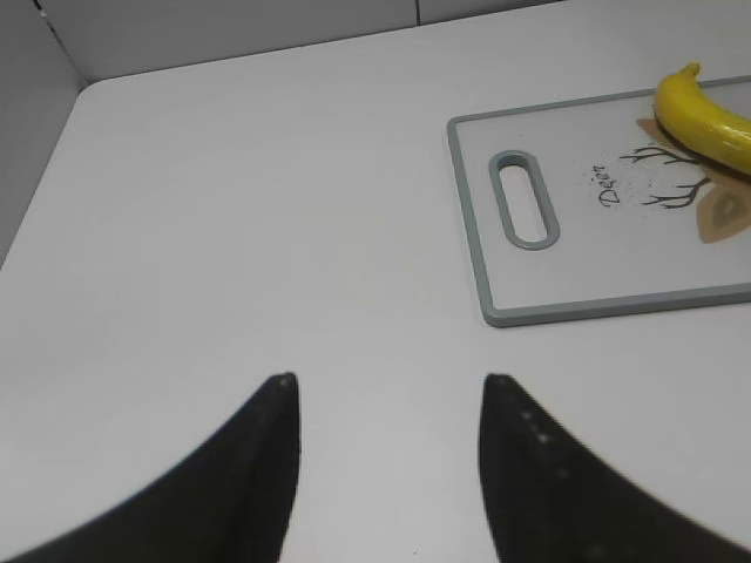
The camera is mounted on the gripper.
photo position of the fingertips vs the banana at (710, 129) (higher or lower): lower
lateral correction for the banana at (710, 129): right
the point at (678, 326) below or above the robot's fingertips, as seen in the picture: above
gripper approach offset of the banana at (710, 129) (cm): 33.4
